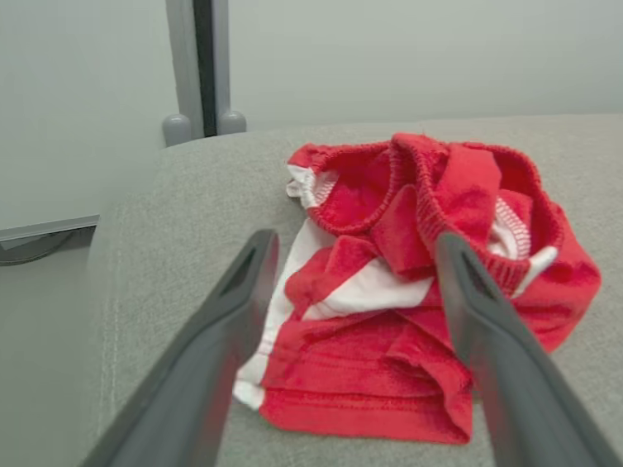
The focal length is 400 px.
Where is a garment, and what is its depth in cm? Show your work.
Location: (354, 373)
Endpoints: (402, 439), (444, 143)
Size in pixels = √((444 - 402)² + (439 - 143)²) = 299 px
Actual size ≈ 12.8 cm
Distance = focal length × actual size / size in pixels = 400 × 12.8 / 299 = 17.1 cm
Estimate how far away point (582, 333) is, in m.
0.217
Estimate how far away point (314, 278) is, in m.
0.182
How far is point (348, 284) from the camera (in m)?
0.183
